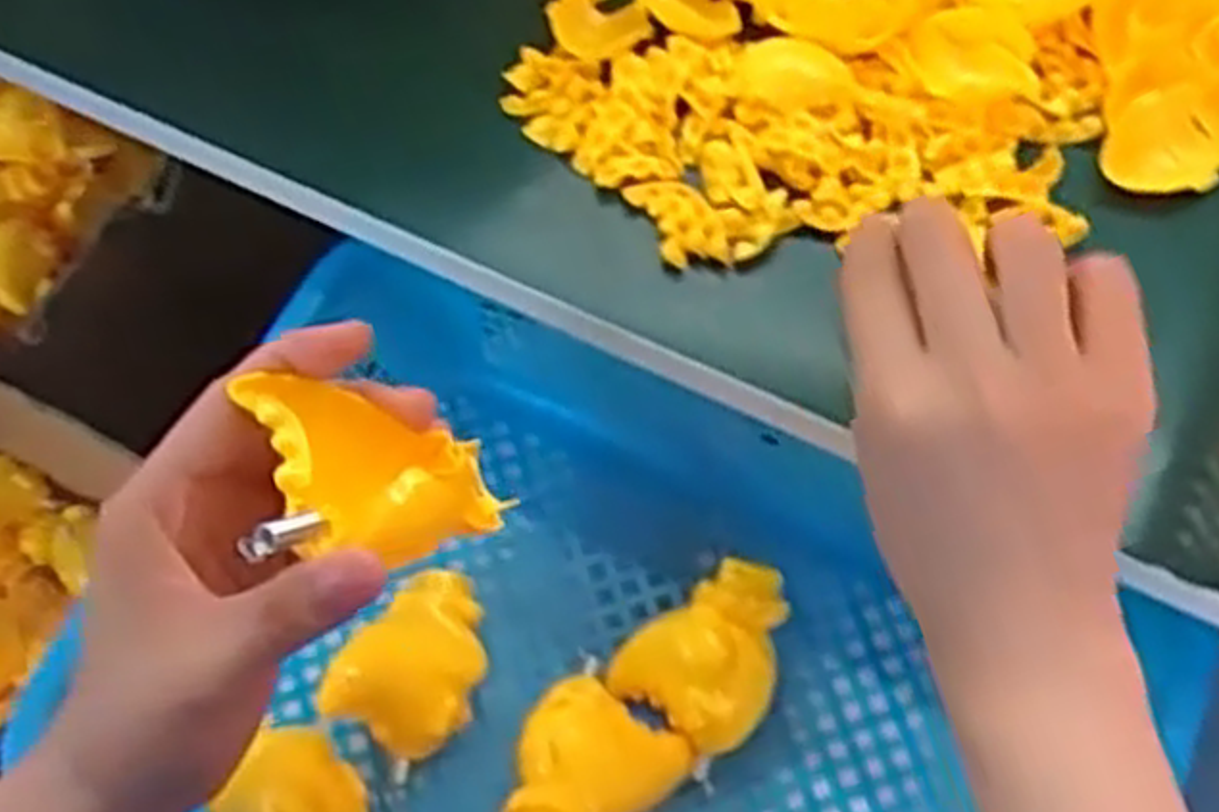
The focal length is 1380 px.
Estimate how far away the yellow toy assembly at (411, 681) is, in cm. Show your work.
Edges: (326, 724), (469, 582)
Real span ≈ 7.5 cm
Span in pixels = sqrt((469 - 326)^2 + (724 - 582)^2) = 202 px
Depth = focal length * real span / span in pixels = 1380 * 7.5 / 202 = 51.2 cm
